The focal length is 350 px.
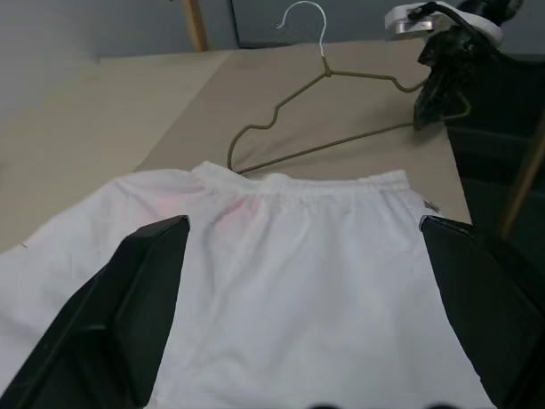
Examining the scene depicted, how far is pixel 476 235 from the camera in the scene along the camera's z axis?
80 mm

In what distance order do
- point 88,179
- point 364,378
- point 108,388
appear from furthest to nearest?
1. point 88,179
2. point 364,378
3. point 108,388

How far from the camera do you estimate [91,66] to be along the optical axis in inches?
32.05

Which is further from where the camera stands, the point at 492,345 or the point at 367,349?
the point at 367,349

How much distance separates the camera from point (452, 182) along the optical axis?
14.02 inches

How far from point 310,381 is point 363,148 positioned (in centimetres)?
28.2

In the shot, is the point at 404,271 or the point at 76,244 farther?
the point at 76,244

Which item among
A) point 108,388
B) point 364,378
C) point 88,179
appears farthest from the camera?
point 88,179

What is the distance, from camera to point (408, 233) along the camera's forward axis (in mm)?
289

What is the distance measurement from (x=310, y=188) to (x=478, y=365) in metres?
0.268

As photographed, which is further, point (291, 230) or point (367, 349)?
point (291, 230)

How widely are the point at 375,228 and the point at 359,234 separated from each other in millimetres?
14

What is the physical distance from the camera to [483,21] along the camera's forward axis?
0.331m

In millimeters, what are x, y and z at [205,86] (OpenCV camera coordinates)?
(-121, -213, 632)

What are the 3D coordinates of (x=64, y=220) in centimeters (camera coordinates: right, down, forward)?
(-21.5, 1.6, 35.6)

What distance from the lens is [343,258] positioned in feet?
0.946

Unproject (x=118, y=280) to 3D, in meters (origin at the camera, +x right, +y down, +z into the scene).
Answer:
(-0.030, 0.015, 0.067)

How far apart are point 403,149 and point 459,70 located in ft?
0.321

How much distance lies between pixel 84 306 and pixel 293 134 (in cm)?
42.1

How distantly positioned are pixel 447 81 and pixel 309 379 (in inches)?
12.60

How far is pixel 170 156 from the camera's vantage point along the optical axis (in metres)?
0.462

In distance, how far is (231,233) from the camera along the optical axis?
0.317 meters

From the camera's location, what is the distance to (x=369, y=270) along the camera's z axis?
0.276 metres
